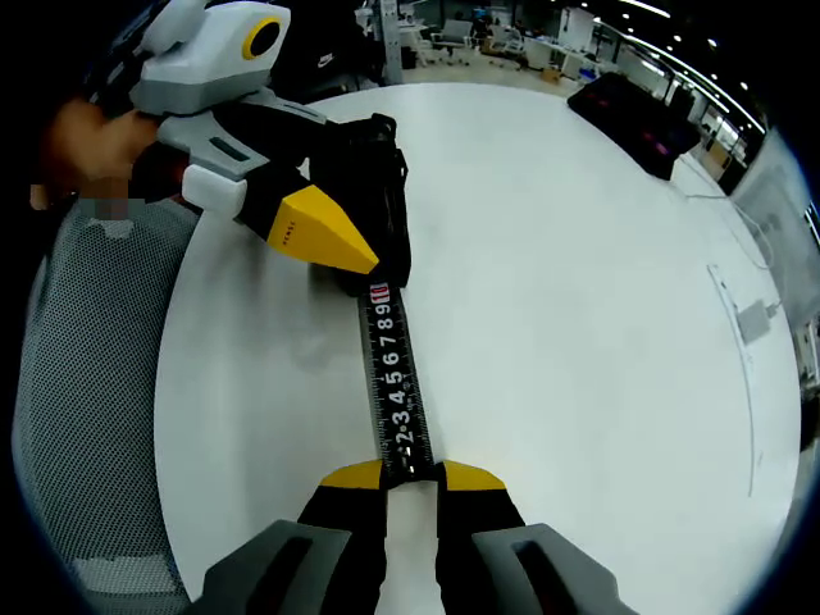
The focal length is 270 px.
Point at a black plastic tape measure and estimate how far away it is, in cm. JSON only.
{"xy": [400, 423], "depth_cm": 11.4}
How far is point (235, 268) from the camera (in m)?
0.18
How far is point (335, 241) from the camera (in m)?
0.11
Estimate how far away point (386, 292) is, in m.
0.15
